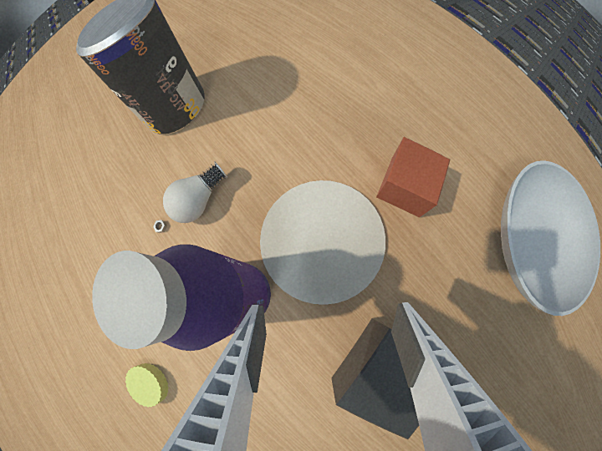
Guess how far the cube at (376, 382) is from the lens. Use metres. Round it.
approx. 0.14 m
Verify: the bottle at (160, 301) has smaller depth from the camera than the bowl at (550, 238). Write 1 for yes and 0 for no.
1
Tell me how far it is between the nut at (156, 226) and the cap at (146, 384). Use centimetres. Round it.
approx. 13 cm
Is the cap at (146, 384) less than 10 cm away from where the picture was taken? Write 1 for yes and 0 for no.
0
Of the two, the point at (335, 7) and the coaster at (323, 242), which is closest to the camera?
the coaster at (323, 242)
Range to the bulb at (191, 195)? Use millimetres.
approx. 190 mm
